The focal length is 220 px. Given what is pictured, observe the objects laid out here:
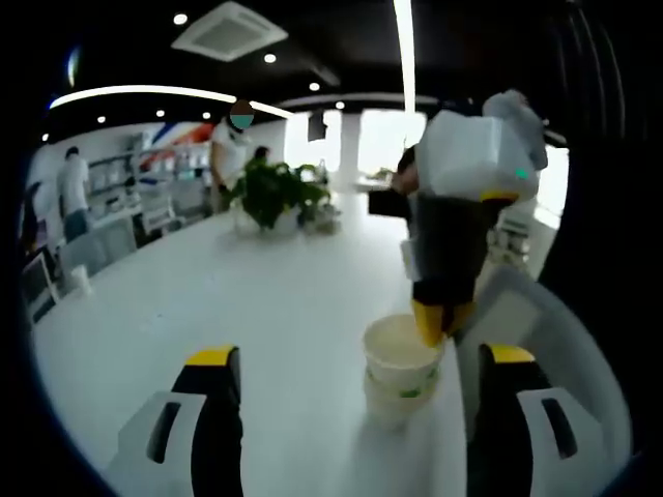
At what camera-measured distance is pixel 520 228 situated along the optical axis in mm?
2104

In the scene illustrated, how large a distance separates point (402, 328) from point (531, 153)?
0.178 m

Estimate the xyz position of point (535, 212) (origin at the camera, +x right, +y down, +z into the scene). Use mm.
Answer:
(2330, -536, 2116)

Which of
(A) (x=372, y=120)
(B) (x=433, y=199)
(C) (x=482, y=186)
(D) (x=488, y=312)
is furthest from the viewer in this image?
(A) (x=372, y=120)

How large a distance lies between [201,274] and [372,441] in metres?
0.567

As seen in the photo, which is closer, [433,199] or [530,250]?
[433,199]

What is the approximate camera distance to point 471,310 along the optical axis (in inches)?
7.02

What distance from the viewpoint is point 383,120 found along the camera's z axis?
14.867 feet

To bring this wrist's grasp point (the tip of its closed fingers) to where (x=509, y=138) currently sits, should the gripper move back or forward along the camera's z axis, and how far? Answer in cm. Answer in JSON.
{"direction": "back", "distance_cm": 3.4}

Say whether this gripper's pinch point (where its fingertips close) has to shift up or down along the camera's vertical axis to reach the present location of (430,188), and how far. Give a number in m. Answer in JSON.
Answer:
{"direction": "up", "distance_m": 0.092}

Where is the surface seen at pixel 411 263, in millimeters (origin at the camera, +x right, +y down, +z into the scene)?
(43, 7, 163)

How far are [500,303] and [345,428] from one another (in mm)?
311

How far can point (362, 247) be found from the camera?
28.98 inches

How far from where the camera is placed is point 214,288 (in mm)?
453

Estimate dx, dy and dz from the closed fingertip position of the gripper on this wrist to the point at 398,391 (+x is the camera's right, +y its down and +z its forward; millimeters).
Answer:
(40, 67, 36)

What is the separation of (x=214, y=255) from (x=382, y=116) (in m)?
5.203

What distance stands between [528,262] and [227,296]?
3.075 meters

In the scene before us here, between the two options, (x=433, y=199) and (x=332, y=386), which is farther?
(x=332, y=386)

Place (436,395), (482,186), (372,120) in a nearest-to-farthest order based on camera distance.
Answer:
(482,186) → (436,395) → (372,120)

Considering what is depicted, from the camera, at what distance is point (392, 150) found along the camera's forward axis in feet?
15.518

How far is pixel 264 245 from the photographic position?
71.5cm

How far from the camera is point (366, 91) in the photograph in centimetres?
377.1

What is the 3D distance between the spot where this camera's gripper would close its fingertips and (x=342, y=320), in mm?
284

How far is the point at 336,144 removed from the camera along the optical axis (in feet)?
16.215

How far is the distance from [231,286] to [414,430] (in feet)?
1.572

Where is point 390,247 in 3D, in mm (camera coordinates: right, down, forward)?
(120, -21, 748)

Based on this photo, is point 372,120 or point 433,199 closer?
point 433,199
